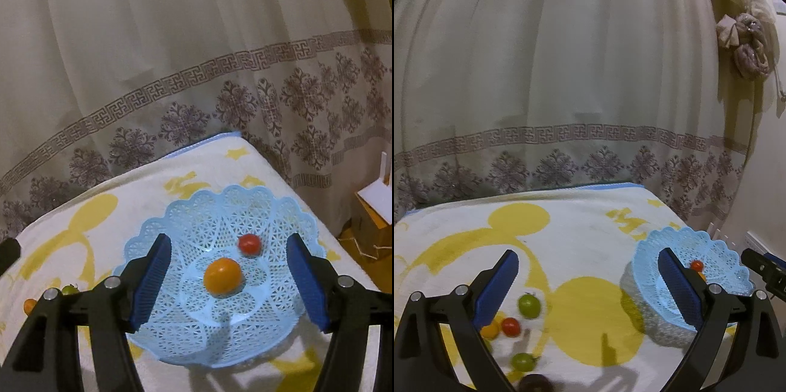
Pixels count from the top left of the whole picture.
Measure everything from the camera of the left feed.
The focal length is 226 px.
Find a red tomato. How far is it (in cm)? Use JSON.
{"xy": [250, 243], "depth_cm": 24.2}
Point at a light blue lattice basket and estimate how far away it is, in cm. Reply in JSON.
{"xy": [266, 205], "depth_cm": 26.4}
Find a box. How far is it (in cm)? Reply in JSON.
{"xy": [373, 233], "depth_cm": 74.7}
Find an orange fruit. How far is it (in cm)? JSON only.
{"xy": [223, 274], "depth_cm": 21.0}
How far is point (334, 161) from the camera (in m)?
0.748
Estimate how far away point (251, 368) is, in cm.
14.5
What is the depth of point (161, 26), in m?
0.435
